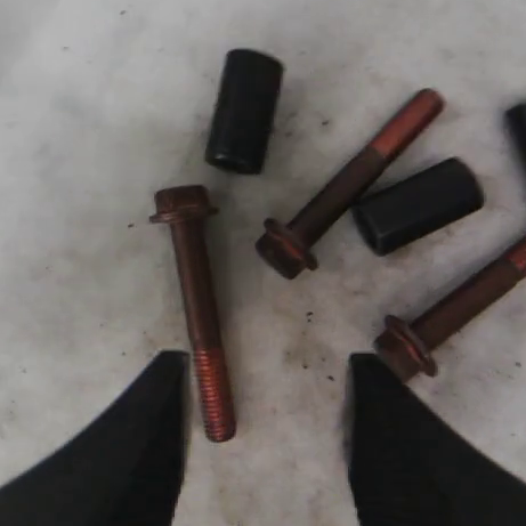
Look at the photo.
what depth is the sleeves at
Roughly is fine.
about 0.16 metres
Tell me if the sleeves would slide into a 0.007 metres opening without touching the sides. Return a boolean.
false
